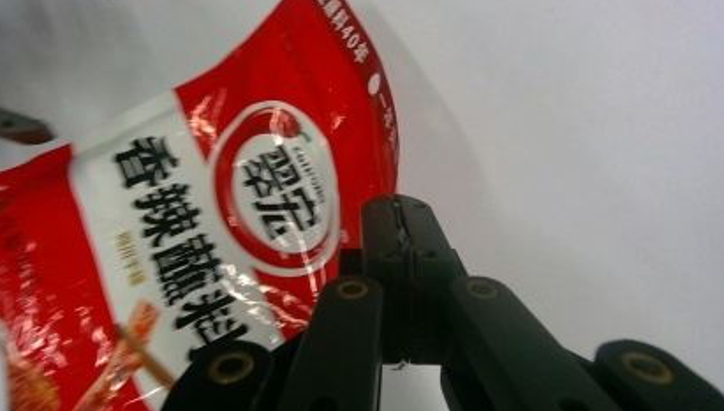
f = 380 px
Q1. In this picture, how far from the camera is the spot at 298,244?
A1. The camera is 169 mm from the spot at 298,244.

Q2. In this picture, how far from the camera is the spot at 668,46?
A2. The camera is 186 mm from the spot at 668,46.

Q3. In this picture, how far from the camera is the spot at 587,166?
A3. The camera is 173 mm from the spot at 587,166.

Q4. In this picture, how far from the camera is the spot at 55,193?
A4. The camera is 177 mm from the spot at 55,193.

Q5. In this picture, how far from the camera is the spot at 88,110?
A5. The camera is 203 mm from the spot at 88,110.

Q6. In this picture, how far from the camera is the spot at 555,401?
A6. The camera is 47 mm from the spot at 555,401.

